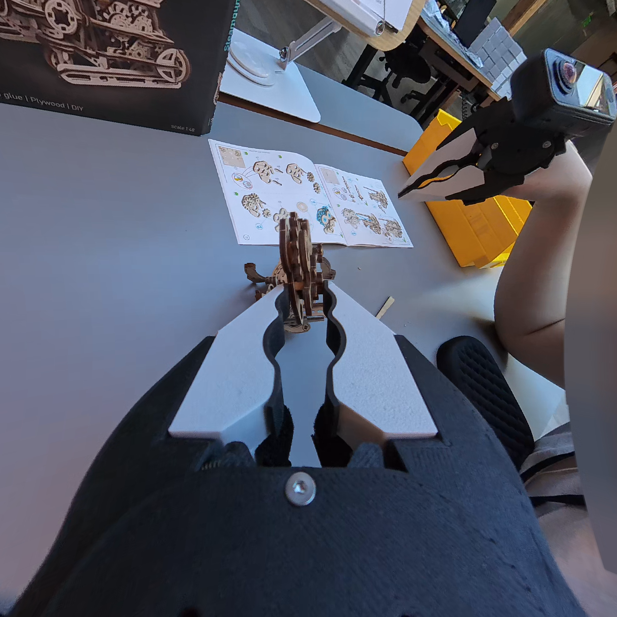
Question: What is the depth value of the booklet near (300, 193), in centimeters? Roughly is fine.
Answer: 33 centimeters

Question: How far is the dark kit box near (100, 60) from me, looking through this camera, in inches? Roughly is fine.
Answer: 8 inches

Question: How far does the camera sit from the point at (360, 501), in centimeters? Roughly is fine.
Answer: 5 centimeters

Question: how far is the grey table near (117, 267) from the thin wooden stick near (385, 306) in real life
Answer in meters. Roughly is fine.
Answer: 0.28 meters

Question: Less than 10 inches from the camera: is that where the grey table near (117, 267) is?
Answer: yes

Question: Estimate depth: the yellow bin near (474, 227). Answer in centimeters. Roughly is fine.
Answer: 46 centimeters

